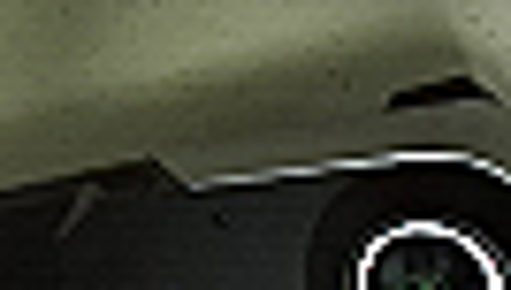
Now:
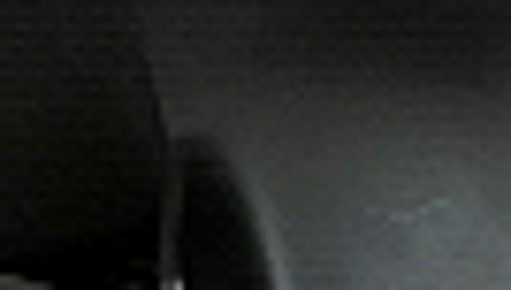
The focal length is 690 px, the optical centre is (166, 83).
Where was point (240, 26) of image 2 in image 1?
out of view
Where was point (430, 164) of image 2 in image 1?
out of view
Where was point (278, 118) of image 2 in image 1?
out of view
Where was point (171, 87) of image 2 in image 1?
out of view
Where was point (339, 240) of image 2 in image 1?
out of view
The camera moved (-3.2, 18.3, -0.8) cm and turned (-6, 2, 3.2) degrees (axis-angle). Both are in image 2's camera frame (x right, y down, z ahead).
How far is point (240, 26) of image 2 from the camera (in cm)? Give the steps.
In image 1: out of view, so can't triangulate
Depth: about 32.9 cm
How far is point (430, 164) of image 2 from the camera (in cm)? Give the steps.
In image 1: out of view, so can't triangulate
Depth: about 30.2 cm
